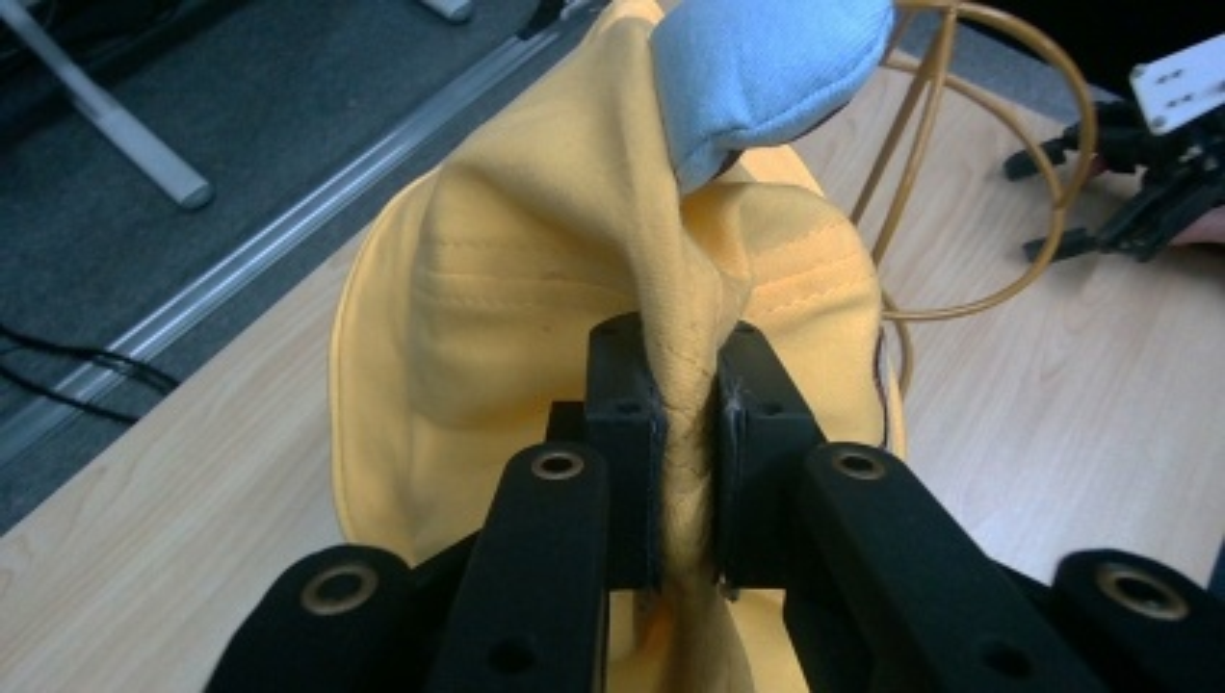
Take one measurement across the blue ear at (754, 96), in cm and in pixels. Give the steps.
Real size ≈ 2.7 cm
Opposite edges: (660, 96), (853, 96)
Size in the image = 853 - 660 = 193 px
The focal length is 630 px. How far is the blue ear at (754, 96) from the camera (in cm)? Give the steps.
Depth = focal length · real size / size in the image = 630 · 2.7 / 193 = 8.8 cm
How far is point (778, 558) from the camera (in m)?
0.08
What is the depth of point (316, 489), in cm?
40.6
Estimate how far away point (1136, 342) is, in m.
0.44
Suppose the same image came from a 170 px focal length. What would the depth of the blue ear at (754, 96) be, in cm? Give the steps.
Depth = focal length · real size / size in the image = 170 · 2.7 / 193 = 2.4 cm
